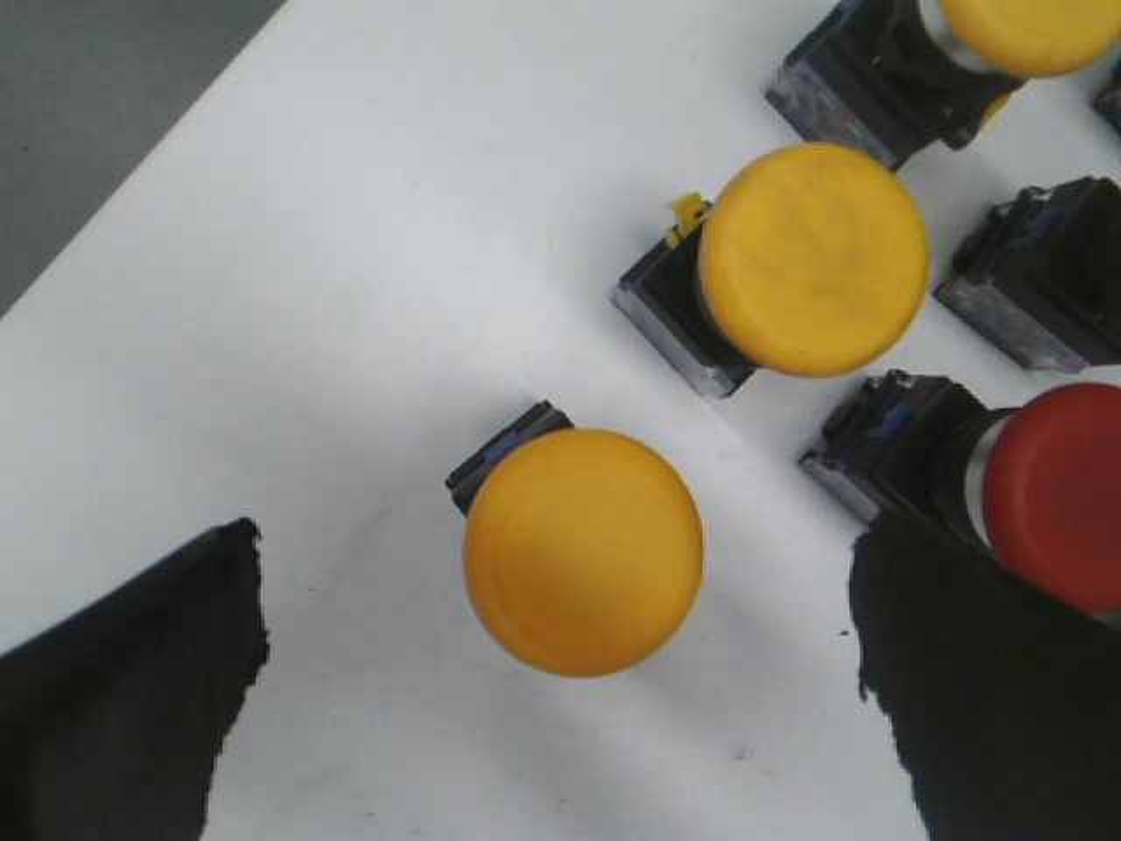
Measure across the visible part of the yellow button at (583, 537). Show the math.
Real size ≈ 3.8 cm
Opposite edges: (481, 619), (672, 466)
Size in the image = √((672 − 481)² + (619 − 466)²) = 245 px
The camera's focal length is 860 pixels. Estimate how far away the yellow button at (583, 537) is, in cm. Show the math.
Distance = focal length × real size ÷ size in the image = 860 × 3.8 ÷ 245 = 13.3 cm
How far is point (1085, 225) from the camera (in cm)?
18.4
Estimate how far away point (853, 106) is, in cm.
19.1
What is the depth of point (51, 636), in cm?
7.3
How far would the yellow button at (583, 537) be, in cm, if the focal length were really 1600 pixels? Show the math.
Distance = focal length × real size ÷ size in the image = 1600 × 3.8 ÷ 245 = 24.8 cm
